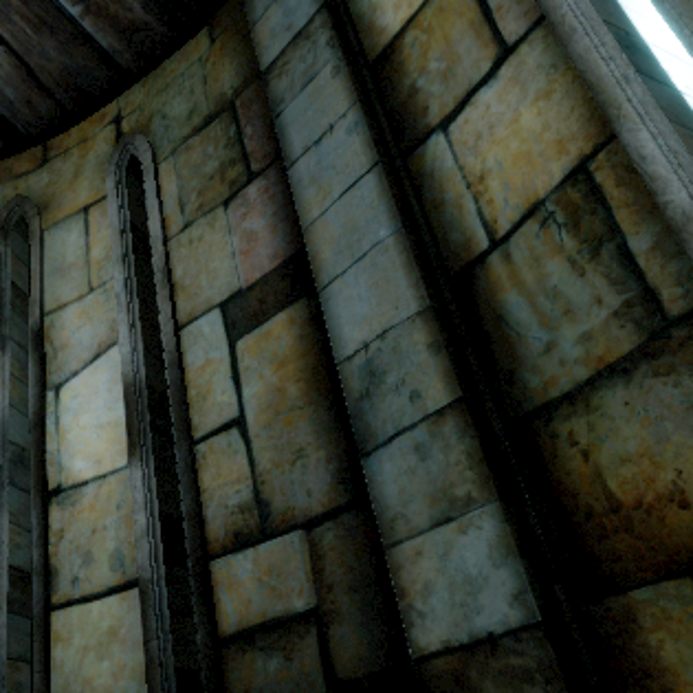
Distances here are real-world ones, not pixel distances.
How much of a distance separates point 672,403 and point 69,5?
4.02 m

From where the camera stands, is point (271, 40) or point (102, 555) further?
point (271, 40)

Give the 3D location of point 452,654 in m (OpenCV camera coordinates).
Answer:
(0.31, 0.95, 2.13)

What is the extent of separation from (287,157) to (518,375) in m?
1.66

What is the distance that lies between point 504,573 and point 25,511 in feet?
8.95

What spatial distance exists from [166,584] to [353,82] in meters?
2.39

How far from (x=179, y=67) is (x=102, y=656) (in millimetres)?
3568

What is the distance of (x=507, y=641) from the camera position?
2.04 metres

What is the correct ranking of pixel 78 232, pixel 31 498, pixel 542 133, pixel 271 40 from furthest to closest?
pixel 78 232 > pixel 271 40 > pixel 31 498 > pixel 542 133

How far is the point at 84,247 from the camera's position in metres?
4.27

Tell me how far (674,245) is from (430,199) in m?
1.02

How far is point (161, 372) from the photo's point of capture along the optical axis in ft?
12.4

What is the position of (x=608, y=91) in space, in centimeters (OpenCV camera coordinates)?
(77, -76, 236)

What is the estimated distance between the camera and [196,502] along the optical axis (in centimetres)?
308

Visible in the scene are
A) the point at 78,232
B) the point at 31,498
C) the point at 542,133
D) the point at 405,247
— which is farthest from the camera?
the point at 78,232

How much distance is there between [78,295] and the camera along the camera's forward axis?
4096mm

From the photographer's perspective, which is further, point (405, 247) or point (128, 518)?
point (128, 518)

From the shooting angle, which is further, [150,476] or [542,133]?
[150,476]

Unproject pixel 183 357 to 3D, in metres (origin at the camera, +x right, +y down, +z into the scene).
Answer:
(-0.85, 0.07, 3.54)

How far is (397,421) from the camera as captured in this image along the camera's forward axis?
2.54m

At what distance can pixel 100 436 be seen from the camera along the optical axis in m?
3.54

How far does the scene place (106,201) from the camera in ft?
14.4

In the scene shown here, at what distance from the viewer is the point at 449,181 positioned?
9.41 ft
